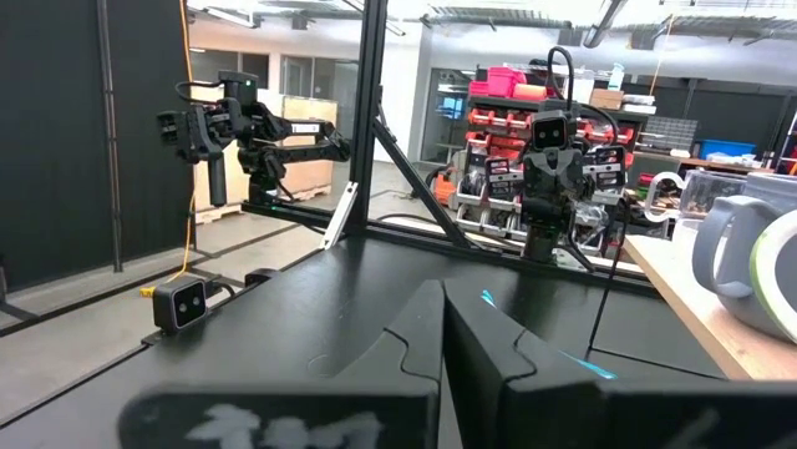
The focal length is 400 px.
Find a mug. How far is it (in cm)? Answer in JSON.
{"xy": [754, 210], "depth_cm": 22.4}
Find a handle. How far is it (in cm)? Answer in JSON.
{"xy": [726, 207], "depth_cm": 22.5}
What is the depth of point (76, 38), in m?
1.869
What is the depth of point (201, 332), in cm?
43.9
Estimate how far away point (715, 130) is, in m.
3.454
